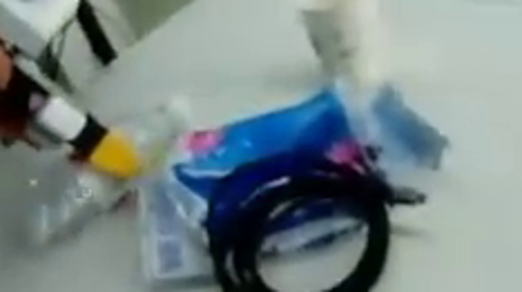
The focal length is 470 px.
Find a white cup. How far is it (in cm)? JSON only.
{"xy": [342, 10], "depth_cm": 35.8}
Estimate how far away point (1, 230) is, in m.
0.41
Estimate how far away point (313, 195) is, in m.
0.29
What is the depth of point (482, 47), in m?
0.40
